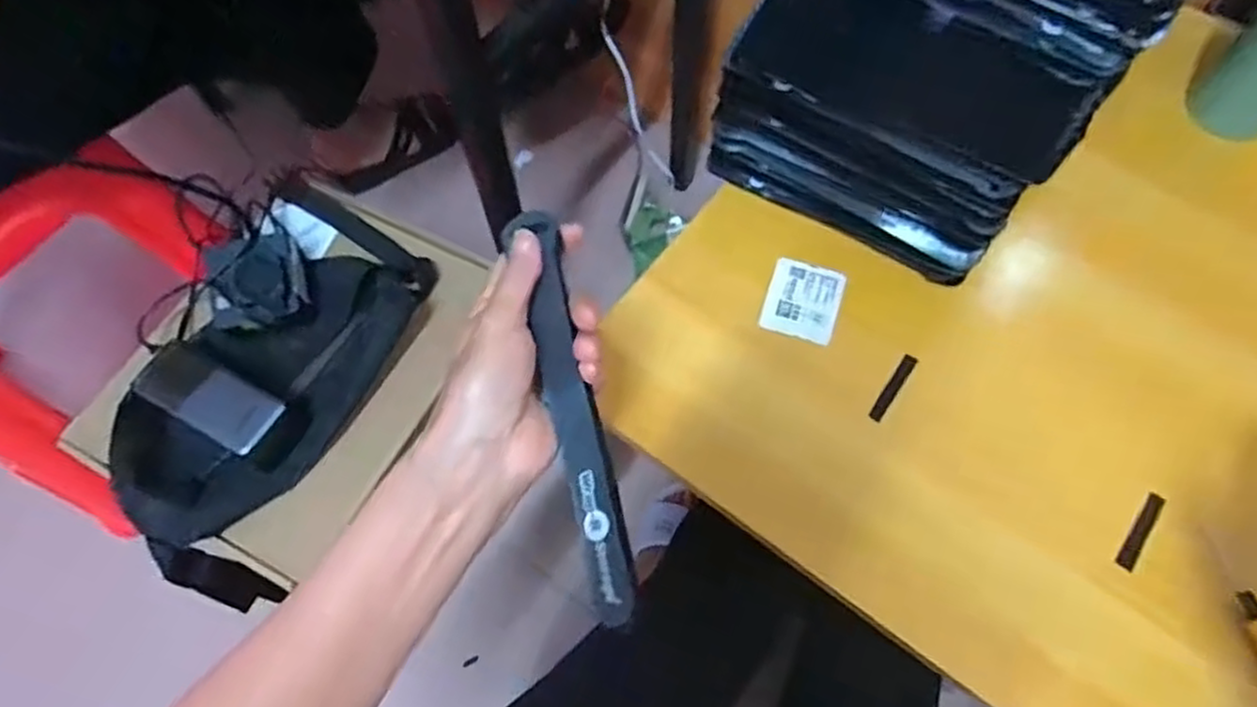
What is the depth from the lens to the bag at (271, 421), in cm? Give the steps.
Edges: (343, 206), (163, 579)
True span across the view: about 35.7 cm
Span in the image = sqrt((343 - 163)^2 + (579 - 206)^2) = 414 px
Focal length: about 730 px
Depth = focal length * true span / span in the image = 730 * 35.7 / 414 = 62.9 cm
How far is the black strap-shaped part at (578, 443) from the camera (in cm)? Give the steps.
Edges: (525, 212), (617, 627)
True span across the view: about 19.7 cm
Span in the image = sqrt((617 - 525)^2 + (627 - 212)^2) = 425 px
Depth = focal length * true span / span in the image = 730 * 19.7 / 425 = 33.8 cm
